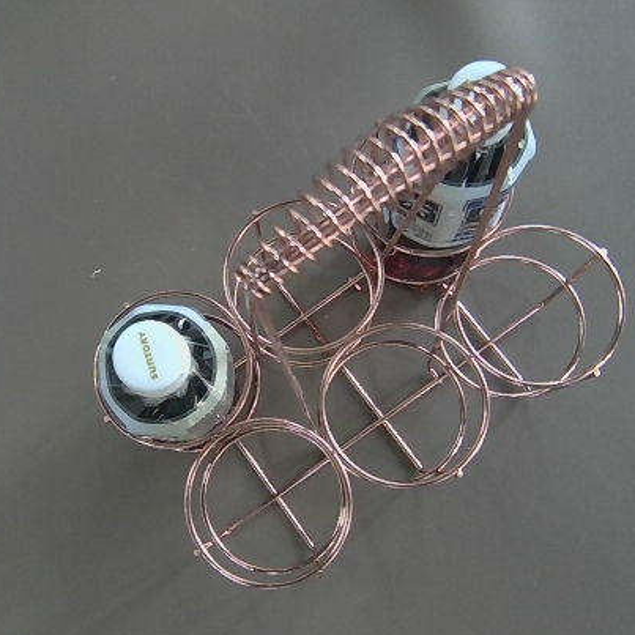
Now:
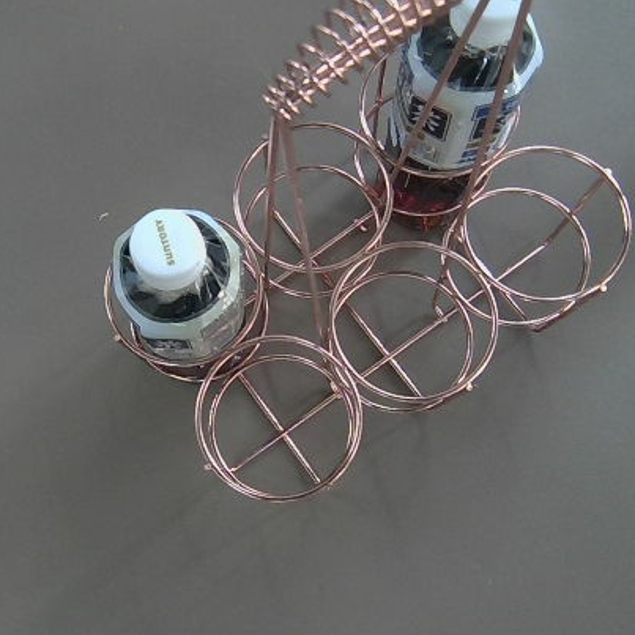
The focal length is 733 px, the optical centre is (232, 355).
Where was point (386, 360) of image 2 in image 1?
[381, 422]
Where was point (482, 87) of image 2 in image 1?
[474, 182]
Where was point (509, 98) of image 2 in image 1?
[505, 190]
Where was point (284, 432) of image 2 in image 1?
[278, 495]
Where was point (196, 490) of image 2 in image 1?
[189, 553]
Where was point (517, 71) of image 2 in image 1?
[512, 166]
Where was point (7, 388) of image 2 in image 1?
[0, 448]
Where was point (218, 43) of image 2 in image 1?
[211, 94]
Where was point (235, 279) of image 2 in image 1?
[222, 377]
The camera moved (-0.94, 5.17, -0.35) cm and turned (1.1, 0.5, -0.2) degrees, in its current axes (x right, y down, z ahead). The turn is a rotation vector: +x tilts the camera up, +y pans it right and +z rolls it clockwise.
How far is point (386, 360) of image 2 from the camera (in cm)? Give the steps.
Same point in image 1: (381, 422)
Lens distortion: small
Without the rotation = (381, 422) rotated by (-1.1, -0.5, 0.2) degrees = (374, 437)
Shift in y = 437 − 360 = 77 px
Pixels from centre = 437 − 355 = 82 px
Depth = (focal length × move down − pixels from centre × move ahead) / shift = (733 × 5.17 − 82 × (-0.35)) / 77 = (3789.61 − (-28.7)) / 77 = 3818.31 / 77 = 49.6 cm
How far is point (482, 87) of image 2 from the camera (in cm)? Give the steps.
Same point in image 1: (474, 182)
Lens distortion: small
Without the rotation = (474, 182) rotated by (-1.1, -0.5, 0.2) degrees = (466, 198)
Shift in y = 198 − 87 = 111 px
Pixels from centre = 198 − 355 = -157 px
Depth = (focal length × move down − pixels from centre × move ahead) / shift = (733 × 5.17 − (-157) × (-0.35)) / 111 = (3789.61 − 54.95) / 111 = 3734.66 / 111 = 33.6 cm
